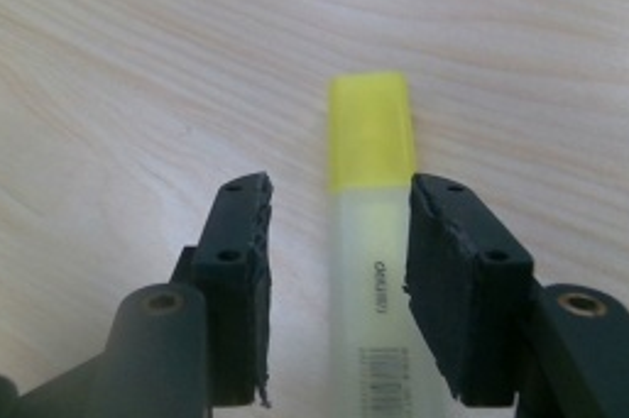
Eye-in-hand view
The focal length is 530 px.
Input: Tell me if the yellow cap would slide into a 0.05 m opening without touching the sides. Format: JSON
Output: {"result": true}
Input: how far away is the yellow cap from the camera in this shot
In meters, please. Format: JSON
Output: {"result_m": 0.150}
